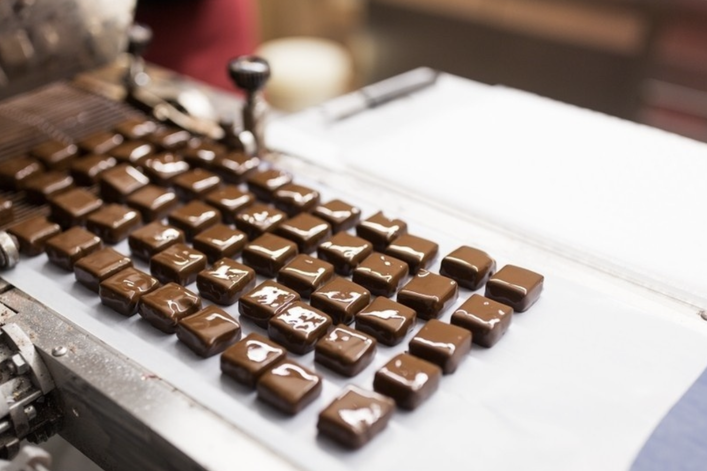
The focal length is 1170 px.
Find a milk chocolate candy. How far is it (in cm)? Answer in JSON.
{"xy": [356, 417], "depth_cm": 42.9}
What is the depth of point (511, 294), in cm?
49.5
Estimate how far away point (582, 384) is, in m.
0.459
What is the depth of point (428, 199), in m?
0.591
